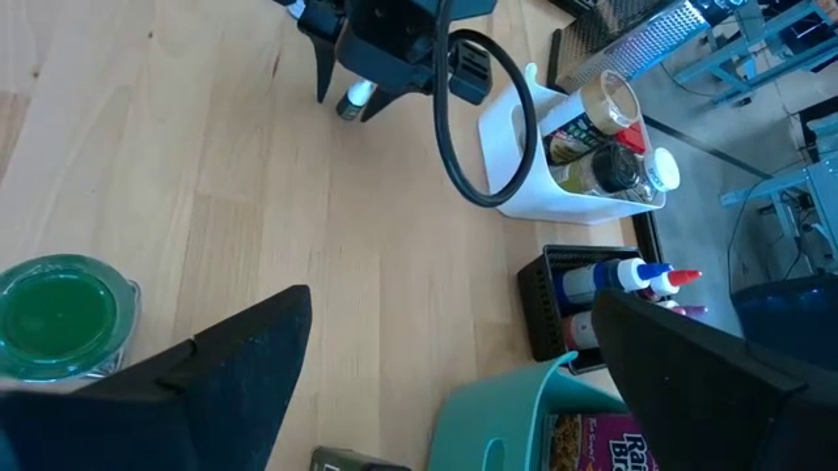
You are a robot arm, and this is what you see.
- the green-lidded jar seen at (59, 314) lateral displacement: Left by 14 centimetres
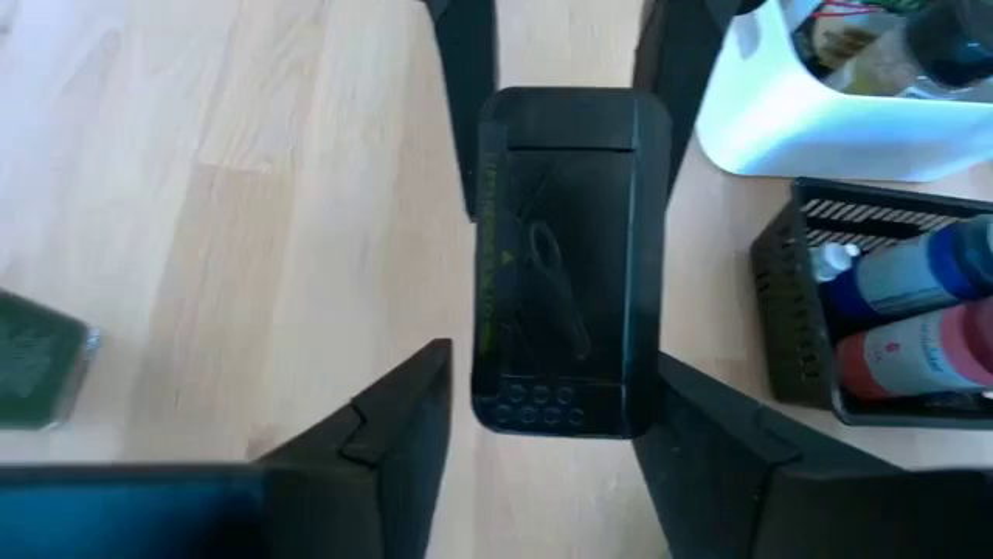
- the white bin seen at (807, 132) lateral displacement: Right by 15 centimetres
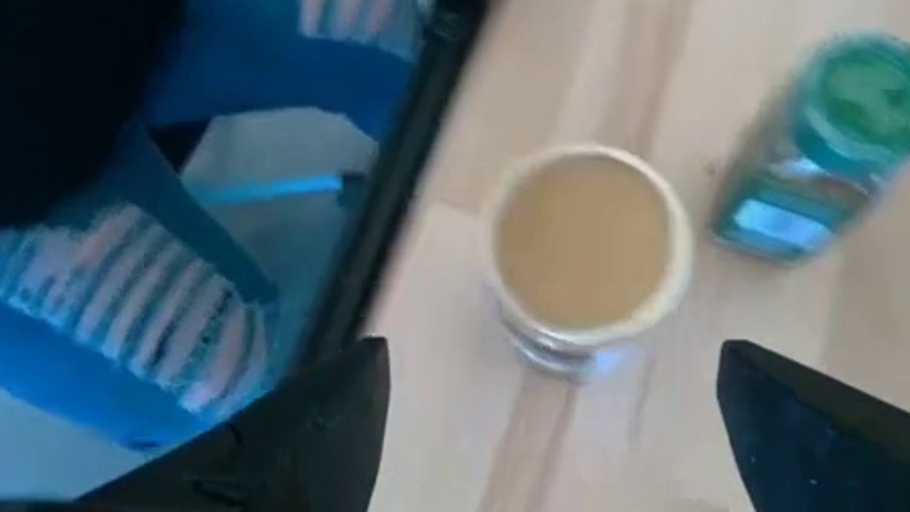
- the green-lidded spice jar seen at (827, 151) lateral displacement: Right by 9 centimetres
